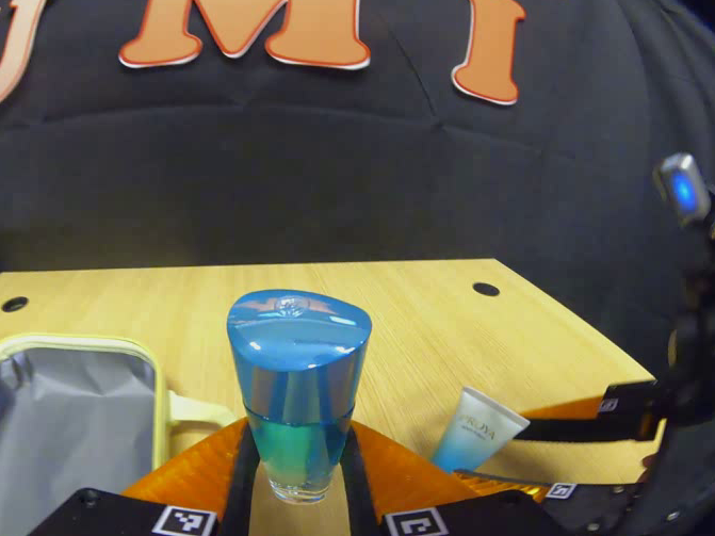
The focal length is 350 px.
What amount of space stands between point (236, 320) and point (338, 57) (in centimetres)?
51.7

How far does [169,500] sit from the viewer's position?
6.3 centimetres

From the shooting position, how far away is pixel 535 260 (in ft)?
2.538

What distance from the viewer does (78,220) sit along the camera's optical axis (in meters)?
0.452

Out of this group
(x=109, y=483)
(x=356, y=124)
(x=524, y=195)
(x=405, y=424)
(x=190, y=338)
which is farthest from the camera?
(x=524, y=195)

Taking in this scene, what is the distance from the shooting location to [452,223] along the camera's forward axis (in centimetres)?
65.9

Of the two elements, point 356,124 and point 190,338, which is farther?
point 356,124

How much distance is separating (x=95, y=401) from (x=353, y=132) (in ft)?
1.846

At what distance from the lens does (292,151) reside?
20.01 inches

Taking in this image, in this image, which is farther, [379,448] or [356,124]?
[356,124]

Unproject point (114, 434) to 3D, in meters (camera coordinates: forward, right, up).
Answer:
(0.232, -0.229, -0.187)

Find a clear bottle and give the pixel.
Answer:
(298, 387)

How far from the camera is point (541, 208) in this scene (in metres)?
0.686

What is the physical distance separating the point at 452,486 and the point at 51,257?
2.436 ft

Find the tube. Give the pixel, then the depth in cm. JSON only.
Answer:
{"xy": [478, 429], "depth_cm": 19.2}

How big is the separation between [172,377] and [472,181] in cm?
61.1

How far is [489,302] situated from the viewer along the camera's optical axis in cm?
58.8

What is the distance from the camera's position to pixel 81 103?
1.104 feet

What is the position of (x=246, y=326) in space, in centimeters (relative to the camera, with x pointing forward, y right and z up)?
(8.6, -2.9, -1.8)
